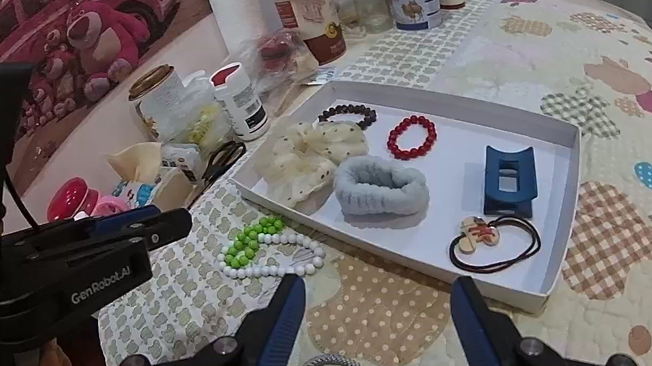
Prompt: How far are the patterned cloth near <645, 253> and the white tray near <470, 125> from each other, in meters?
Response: 0.245 meters

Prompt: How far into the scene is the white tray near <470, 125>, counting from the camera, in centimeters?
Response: 37.2 centimeters

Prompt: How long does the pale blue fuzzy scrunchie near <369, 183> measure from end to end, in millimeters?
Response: 79 millimeters

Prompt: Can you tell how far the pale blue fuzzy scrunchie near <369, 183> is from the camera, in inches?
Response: 11.7 inches

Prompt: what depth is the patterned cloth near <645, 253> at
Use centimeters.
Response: 22.3 centimeters

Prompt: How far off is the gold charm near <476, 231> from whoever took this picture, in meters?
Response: 0.271 meters

